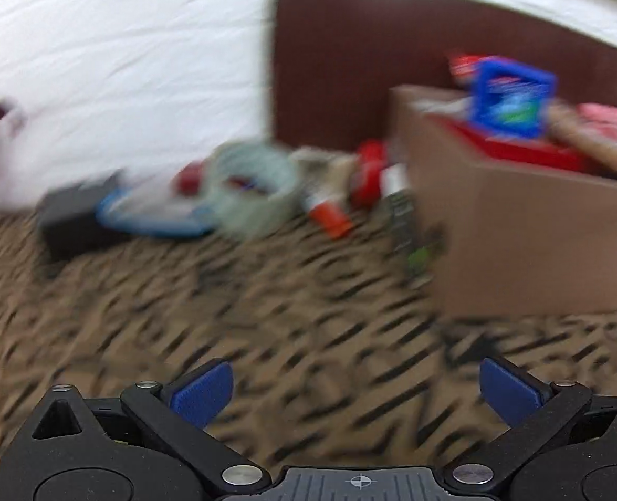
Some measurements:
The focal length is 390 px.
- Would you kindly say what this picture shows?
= A blurry view past a gripper's two fingers shows assorted small items and an open, filled cardboard box on a patterned surface.
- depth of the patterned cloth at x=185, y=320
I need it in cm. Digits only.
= 26.0
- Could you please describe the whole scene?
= A robot gripper with blue pads on its fingers faces a brown surface with dark, animal-print-like markings. Further back, out of focus, are a dark boxy object, a pale roll that looks like tape, some small red and orange items, and an open cardboard box filled with colourful things. Behind them are a white wall and a dark reddish-brown panel.
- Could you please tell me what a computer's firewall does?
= It monitors network traffic and blocks connections that its rules don't allow.
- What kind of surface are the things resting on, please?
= A brown, dark-patterned fabric-like surface
